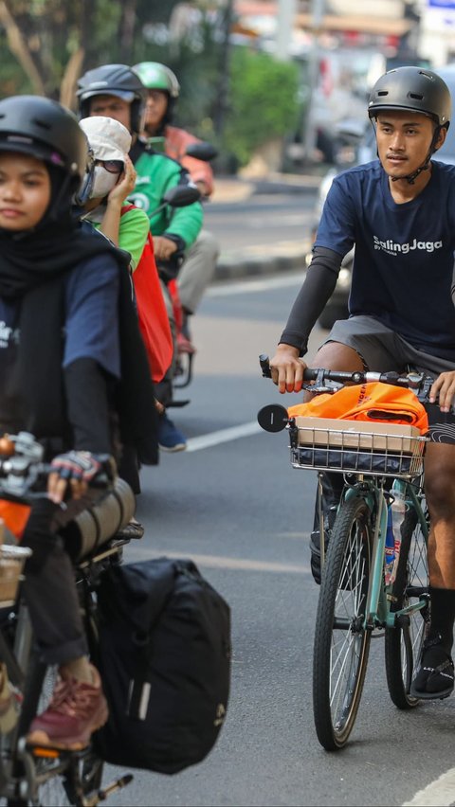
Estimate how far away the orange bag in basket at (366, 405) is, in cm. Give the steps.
Opposite edges: (287, 408), (428, 426)
Actual size ≈ 39.1 cm
Size in the image = √((428 − 287)² + (426 − 408)²) = 142 px
Focal length ≈ 3130 px
Depth = focal length × actual size ÷ size in the image = 3130 × 39.1 ÷ 142 = 861.9 cm
